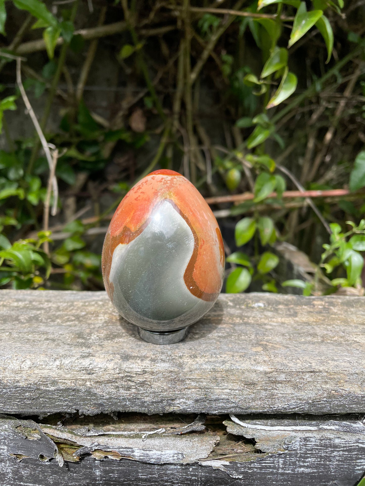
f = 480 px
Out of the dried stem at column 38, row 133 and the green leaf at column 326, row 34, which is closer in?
The green leaf

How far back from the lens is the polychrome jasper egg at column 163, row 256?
23.2 centimeters

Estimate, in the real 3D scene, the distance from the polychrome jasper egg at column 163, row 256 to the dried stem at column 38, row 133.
19.6 centimeters

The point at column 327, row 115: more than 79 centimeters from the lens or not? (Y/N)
N

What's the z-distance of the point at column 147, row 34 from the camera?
46.4 centimeters

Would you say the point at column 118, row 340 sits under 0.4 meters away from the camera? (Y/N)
Y

